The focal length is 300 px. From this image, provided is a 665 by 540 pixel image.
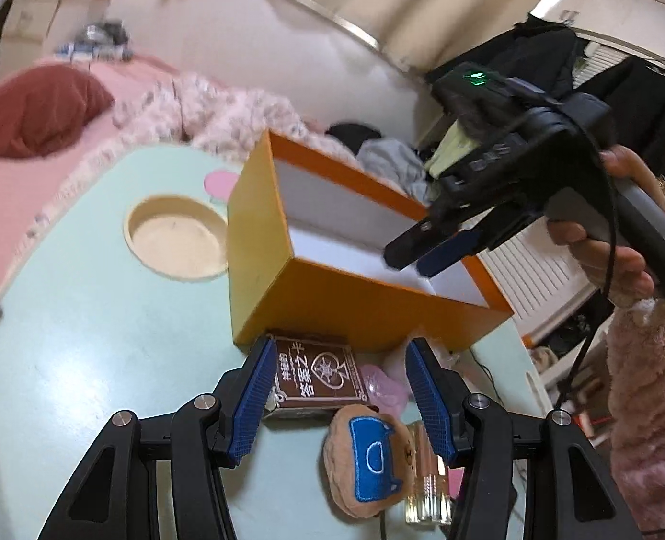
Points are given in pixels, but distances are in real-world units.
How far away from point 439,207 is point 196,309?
0.460 ft

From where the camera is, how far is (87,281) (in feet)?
0.354

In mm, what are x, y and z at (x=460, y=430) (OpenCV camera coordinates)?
(35, 45, 68)

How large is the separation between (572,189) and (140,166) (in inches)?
11.82

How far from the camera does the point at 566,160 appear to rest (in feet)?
0.384

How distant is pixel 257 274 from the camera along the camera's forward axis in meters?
0.136

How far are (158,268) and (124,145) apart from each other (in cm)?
48.6

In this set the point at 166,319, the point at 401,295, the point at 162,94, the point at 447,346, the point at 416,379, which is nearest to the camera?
the point at 416,379

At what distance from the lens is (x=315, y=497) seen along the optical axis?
103 millimetres

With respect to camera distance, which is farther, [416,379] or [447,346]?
[447,346]

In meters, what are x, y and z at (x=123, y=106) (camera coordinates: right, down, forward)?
(-0.602, -0.466, 0.587)

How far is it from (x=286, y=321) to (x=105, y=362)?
0.089 metres

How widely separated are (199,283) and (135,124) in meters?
0.631

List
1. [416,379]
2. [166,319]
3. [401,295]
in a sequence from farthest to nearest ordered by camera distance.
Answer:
1. [401,295]
2. [166,319]
3. [416,379]

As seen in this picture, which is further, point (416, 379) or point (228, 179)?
point (228, 179)

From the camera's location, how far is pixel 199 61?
1016 mm

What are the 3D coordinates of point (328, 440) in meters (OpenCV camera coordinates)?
(-0.002, 0.077, 0.117)

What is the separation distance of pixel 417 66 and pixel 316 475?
5.152 ft

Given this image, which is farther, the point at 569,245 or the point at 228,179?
the point at 228,179

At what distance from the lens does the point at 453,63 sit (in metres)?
1.066

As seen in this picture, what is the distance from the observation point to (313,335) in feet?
0.505

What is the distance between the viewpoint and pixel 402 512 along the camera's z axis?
0.114m

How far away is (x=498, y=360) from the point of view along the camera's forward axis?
32.0 centimetres
